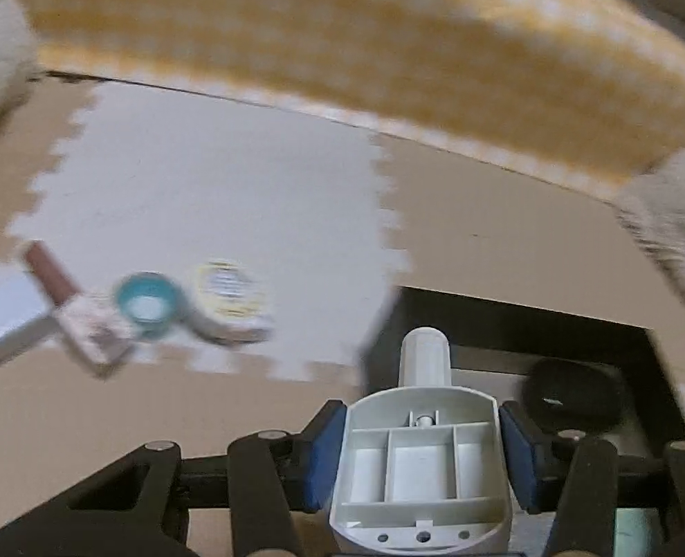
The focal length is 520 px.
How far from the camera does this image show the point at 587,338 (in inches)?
12.71

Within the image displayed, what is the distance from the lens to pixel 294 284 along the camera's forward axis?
0.354m

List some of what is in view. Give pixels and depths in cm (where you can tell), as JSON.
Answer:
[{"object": "brown-capped little bottle", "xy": [48, 268], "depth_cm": 26.3}, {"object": "printed carton", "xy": [95, 338], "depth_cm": 25.5}, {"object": "round cream tin", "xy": [230, 293], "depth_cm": 30.3}, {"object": "teal ring-shaped roll", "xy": [147, 306]}, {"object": "black open-topped box", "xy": [652, 351], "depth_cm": 31.3}, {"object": "small white rectangular box", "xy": [7, 324], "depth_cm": 24.1}]

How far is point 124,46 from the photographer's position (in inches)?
17.40

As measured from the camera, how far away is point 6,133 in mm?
368

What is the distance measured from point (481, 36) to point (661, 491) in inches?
17.02

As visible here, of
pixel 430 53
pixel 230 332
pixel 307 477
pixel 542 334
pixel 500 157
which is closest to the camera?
pixel 307 477

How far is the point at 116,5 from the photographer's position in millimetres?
400

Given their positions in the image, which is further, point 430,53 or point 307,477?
point 430,53

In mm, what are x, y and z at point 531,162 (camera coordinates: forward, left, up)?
(563, -217, 137)

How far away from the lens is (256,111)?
0.485 m

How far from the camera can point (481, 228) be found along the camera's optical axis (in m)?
0.463

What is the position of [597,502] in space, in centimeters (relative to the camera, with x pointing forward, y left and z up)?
(7.0, -4.0, -3.6)

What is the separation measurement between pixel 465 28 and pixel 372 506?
417 mm

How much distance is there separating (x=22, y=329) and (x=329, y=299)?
202 mm

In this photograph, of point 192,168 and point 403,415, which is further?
point 192,168

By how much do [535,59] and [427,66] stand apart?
0.342 feet

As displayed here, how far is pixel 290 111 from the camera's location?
19.77 inches
